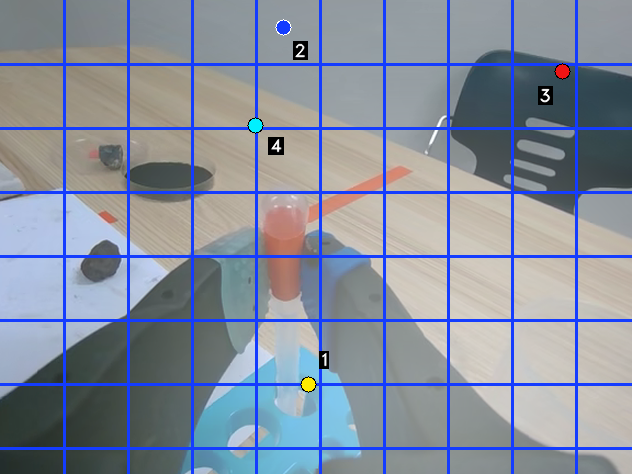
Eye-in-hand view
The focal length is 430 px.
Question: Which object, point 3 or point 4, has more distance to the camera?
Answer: point 3

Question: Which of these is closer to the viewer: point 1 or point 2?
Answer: point 1

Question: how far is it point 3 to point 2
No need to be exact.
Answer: around 68 centimetres

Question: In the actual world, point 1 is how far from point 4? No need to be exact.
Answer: around 48 centimetres

